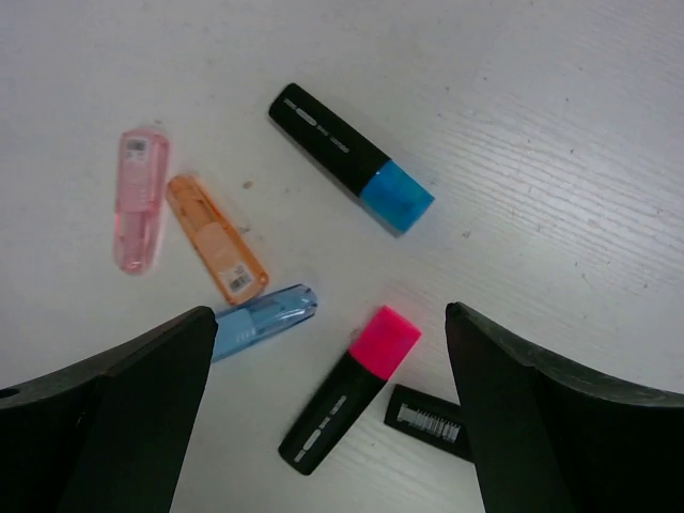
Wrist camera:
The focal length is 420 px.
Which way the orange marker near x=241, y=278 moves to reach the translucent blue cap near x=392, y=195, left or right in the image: right.
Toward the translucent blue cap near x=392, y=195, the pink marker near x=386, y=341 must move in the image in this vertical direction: up.
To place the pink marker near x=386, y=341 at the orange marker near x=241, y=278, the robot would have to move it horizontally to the left in the image.
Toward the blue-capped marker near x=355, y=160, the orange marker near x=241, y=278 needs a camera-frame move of 64 mm to the right, 63 mm up and 12 mm back.
